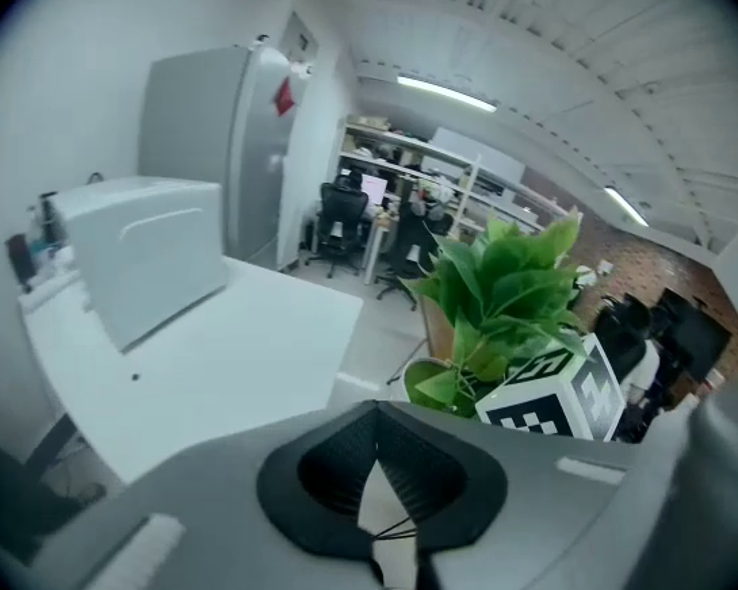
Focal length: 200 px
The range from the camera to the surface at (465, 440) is 5.9 cm.
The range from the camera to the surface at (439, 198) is 158.3 cm.
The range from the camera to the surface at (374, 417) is 9.2 cm.
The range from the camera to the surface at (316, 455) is 6.0 cm.
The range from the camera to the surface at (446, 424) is 7.2 cm.
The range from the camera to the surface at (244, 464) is 4.4 cm.
